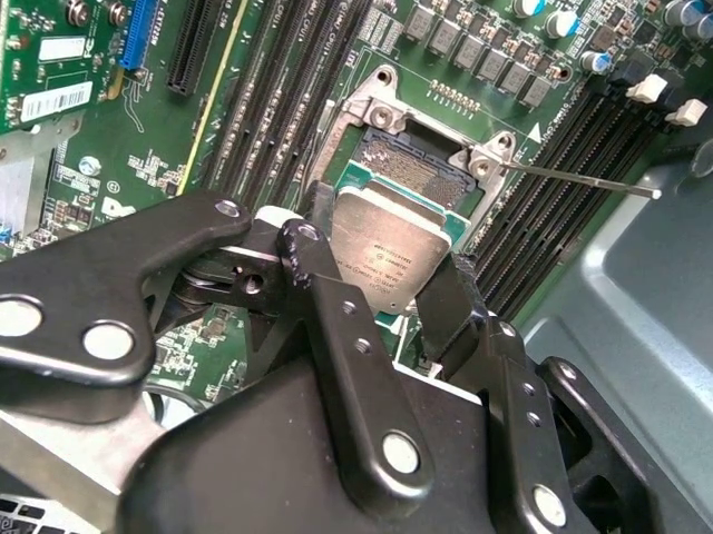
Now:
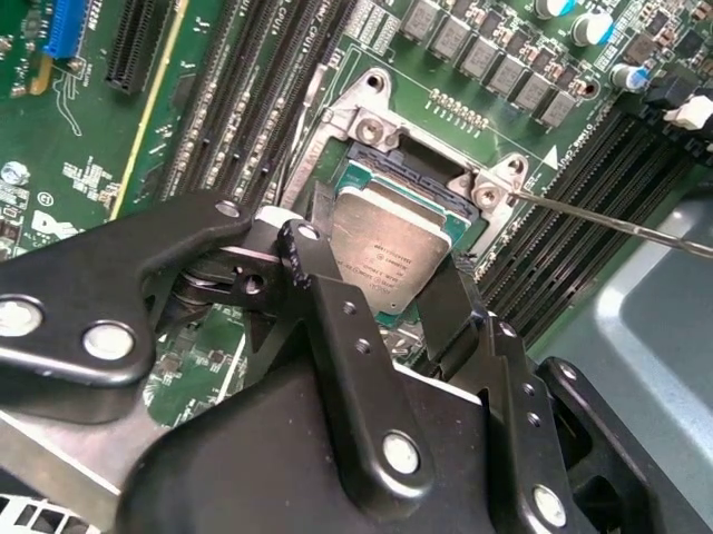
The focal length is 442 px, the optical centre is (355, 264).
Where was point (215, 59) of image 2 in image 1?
[253, 64]
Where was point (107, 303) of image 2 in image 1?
on the gripper
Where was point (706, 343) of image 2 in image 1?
[670, 281]
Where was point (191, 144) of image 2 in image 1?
[233, 134]
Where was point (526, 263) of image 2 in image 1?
[518, 225]
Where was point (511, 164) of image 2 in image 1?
[501, 140]
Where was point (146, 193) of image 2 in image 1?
[200, 176]
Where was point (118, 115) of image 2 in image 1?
[174, 113]
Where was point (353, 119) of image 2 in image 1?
[367, 108]
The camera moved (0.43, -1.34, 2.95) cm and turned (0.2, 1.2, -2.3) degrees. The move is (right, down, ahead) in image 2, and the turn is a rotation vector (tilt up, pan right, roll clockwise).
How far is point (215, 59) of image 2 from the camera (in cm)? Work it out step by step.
Same point in image 1: (253, 64)
Lens distortion: small
Corrected for the turn = (253, 64) rotated by (-0.2, -1.2, 2.3) degrees = (251, 61)
Shift in x = 251 − 215 = 36 px
Pixels from centre = 251 − 355 = -104 px
Depth = (focal length × move right − pixels from centre × move ahead) / shift = (442 × 0.43 − (-104) × 2.95) / 36 = (190.06 − (-306.8)) / 36 = 496.86 / 36 = 13.8 cm
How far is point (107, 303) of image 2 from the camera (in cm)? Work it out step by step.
Same point in image 1: it moves with the camera, so can't triangulate
Depth by eye ≈ 6.7 cm
